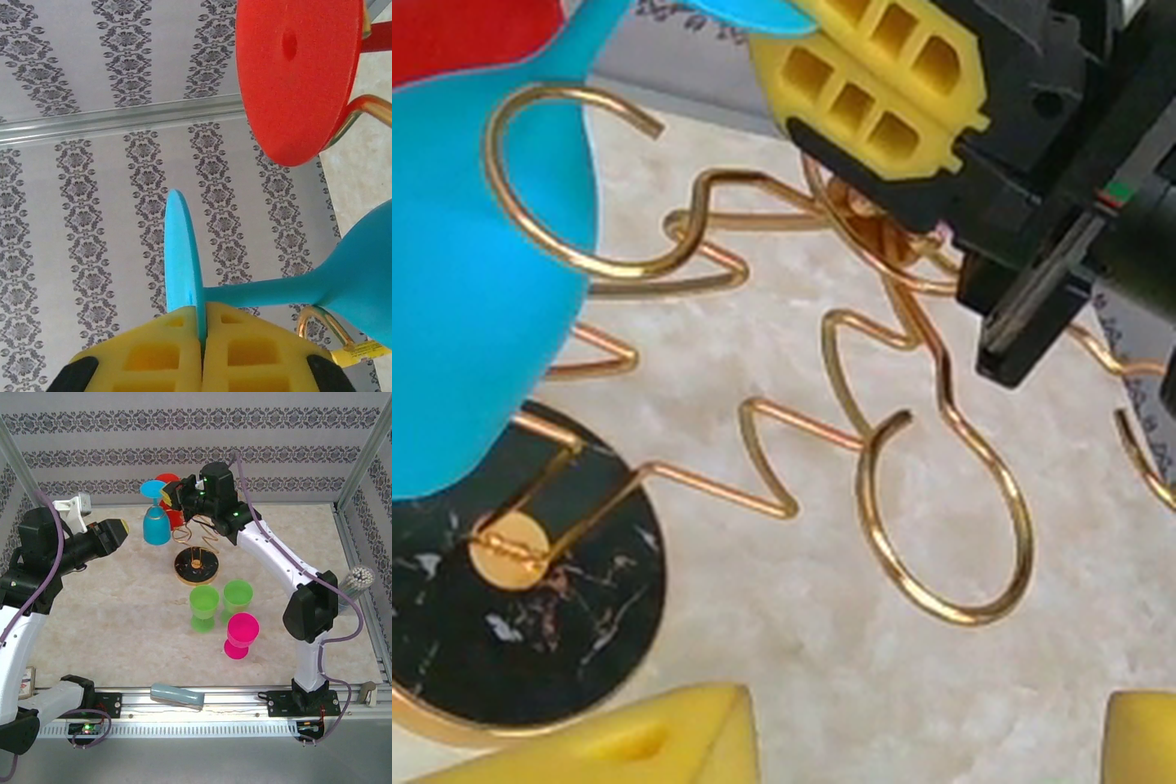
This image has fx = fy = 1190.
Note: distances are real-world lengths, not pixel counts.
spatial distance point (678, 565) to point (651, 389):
9.7 cm
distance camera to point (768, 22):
22.5 cm
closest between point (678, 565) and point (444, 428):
point (444, 428)
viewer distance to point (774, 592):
62.1 cm
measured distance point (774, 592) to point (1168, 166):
43.1 cm
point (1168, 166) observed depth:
22.3 cm
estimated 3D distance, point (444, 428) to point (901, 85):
14.3 cm
